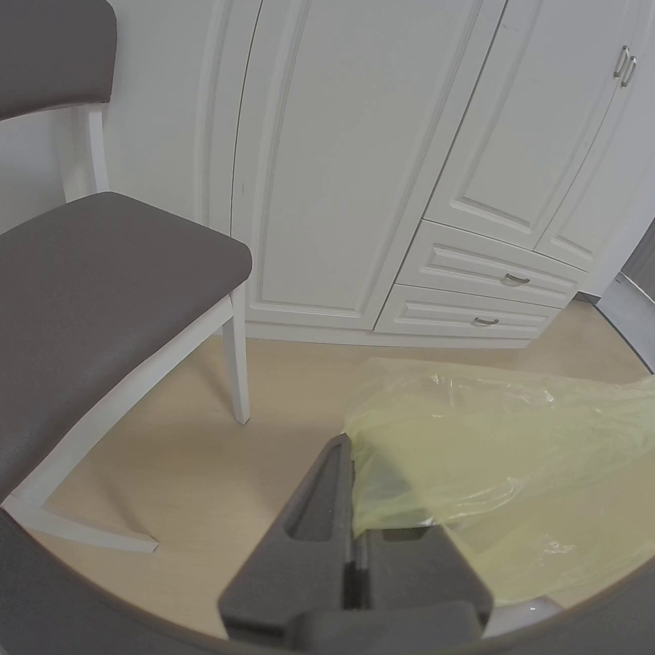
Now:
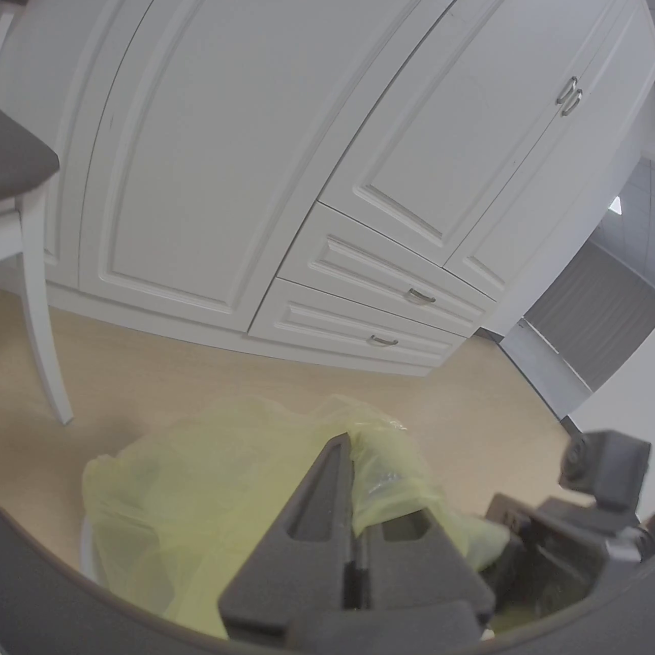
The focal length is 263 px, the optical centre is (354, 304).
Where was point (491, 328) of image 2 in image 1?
[587, 291]
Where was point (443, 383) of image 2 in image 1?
[542, 353]
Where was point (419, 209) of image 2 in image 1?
[507, 206]
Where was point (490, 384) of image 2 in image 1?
[588, 350]
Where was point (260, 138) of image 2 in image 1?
[370, 180]
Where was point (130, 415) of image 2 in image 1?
[293, 408]
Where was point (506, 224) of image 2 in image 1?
[587, 201]
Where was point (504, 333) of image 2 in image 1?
[601, 293]
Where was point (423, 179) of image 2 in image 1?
[507, 181]
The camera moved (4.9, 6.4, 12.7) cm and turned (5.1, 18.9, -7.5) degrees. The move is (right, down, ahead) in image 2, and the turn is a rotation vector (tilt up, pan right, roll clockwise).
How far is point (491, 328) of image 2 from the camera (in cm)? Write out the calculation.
Match in image 1: (587, 291)
Lens distortion: too large to triangulate
Depth ≈ 222.1 cm
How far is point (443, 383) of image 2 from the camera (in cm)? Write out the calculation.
Match in image 1: (542, 353)
Lens distortion: too large to triangulate
Depth ≈ 117.3 cm
